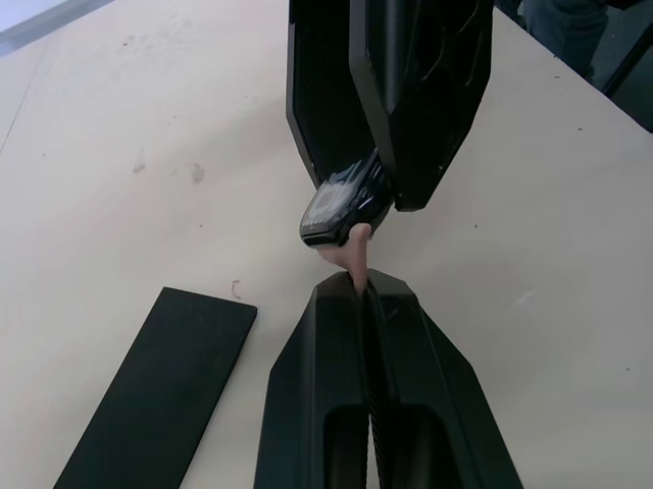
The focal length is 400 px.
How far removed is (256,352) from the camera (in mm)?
167

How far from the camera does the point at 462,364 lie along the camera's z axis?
0.068m

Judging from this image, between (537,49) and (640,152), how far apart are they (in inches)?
3.65

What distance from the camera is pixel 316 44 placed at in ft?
0.358

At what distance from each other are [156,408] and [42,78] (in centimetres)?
38.6

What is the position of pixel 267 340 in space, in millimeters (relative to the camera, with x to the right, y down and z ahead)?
(-23, 40, 168)

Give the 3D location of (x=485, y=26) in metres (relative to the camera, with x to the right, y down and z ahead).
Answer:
(0.031, -0.041, 0.075)

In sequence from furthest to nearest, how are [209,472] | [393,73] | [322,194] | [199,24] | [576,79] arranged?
[199,24], [576,79], [209,472], [322,194], [393,73]

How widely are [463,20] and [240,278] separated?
145 millimetres

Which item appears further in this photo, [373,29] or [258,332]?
[258,332]

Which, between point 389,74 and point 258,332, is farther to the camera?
point 258,332

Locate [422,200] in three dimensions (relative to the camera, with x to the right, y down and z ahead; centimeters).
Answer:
(2.3, -1.0, 9.0)

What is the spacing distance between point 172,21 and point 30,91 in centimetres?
15.3

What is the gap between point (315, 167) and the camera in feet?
0.367

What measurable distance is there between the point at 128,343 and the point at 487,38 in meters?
0.184

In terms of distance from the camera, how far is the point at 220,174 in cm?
23.6

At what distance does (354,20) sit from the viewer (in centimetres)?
7.4

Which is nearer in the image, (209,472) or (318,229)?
(318,229)

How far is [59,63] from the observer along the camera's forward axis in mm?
401

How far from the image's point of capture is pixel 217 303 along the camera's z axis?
18.2 centimetres

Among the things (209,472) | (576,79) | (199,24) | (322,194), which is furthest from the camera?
(199,24)

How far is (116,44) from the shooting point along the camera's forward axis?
15.32 inches

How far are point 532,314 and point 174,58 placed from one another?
13.04 inches
